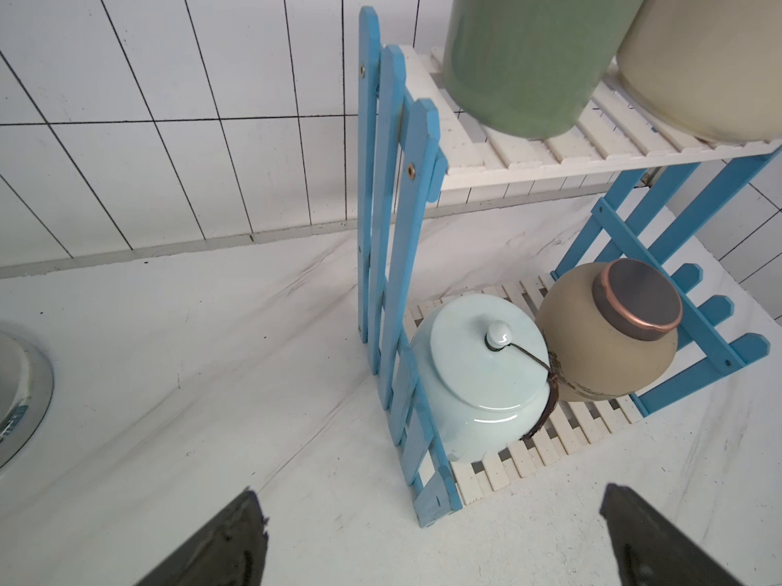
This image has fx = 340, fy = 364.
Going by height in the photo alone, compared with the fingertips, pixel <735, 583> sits lower.
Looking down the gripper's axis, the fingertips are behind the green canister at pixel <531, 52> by 11cm.
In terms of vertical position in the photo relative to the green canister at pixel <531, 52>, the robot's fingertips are further down.
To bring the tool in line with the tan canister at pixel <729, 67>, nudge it right.
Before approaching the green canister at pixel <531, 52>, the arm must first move 4cm right and 11cm up.
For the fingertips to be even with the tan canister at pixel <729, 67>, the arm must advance 13cm.
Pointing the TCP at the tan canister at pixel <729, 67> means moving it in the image up.
